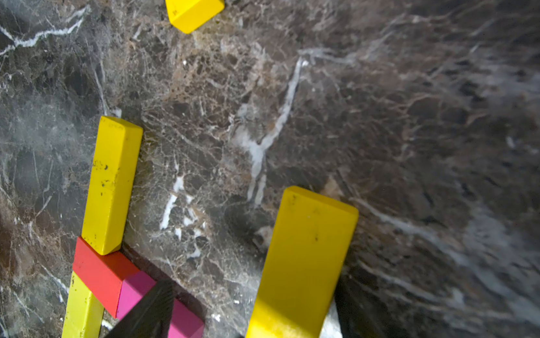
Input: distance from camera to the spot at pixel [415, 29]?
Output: 8.7 cm.
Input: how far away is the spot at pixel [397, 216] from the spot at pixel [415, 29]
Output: 6.7 cm.
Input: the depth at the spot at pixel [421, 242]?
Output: 9.0 cm.
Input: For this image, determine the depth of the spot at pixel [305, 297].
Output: 9.2 cm.
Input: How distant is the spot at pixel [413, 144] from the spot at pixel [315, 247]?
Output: 5.3 cm.
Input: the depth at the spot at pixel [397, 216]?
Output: 9.2 cm.
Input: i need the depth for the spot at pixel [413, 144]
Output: 8.9 cm.
